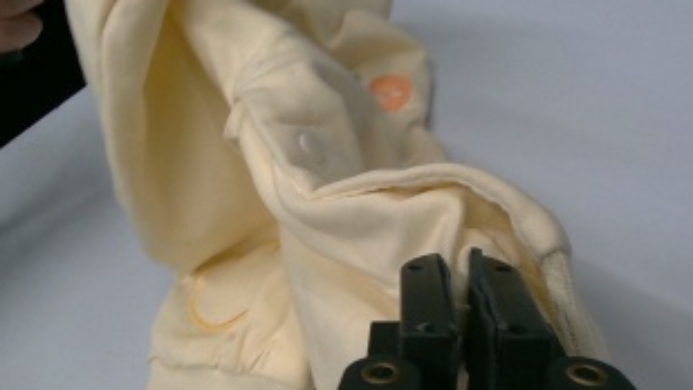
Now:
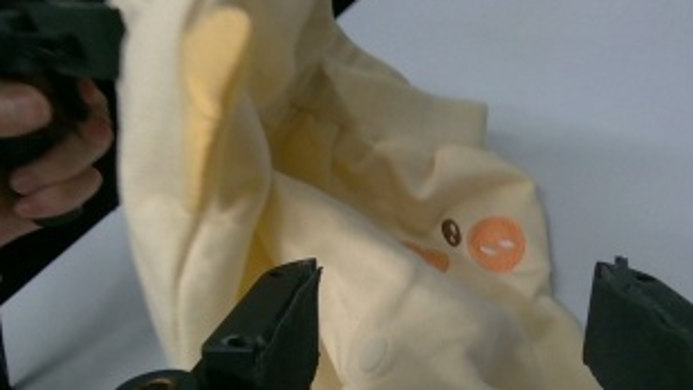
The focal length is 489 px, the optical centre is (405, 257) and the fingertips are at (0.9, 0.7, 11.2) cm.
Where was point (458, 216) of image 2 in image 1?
[362, 72]
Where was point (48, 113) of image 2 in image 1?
out of view
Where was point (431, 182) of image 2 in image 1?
[339, 37]
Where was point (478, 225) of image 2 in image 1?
[377, 80]
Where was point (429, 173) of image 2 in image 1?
[338, 29]
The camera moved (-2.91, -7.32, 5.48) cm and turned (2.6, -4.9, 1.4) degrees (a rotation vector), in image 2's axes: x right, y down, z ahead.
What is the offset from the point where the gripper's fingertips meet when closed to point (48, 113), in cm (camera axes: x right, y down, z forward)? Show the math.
Match in image 1: out of view, so can't triangulate
Depth ≈ 20.7 cm
Right of the camera ≈ -15.3 cm
Down from the camera ≈ -6.2 cm
Offset = (right, down, depth) - fingertips = (-15.3, -6.2, 20.7) - (0.9, 0.7, 11.2) = (-16.2, -6.9, 9.5) cm
Would closing now pinch that exact spot? no
